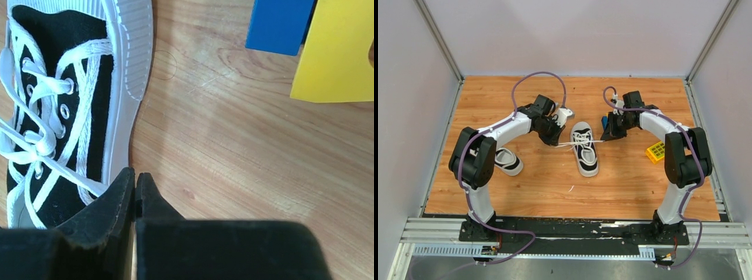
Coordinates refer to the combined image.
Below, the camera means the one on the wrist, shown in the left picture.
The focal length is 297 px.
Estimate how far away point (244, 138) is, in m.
0.166
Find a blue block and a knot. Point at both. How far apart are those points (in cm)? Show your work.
Blue block: pixel (283, 11), depth ~ 10.3 cm
Knot: pixel (42, 141), depth ~ 19.7 cm
Difference across the image ~ 12.7 cm
Depth difference = 19.7 - 10.3 = 9.4 cm
Total distance = sqrt(difference across the image**2 + depth difference**2) = sqrt(12.7**2 + 9.4**2) = 15.8 cm
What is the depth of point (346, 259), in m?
0.161
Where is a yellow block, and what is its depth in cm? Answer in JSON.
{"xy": [356, 59], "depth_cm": 9.9}
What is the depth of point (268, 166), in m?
0.165
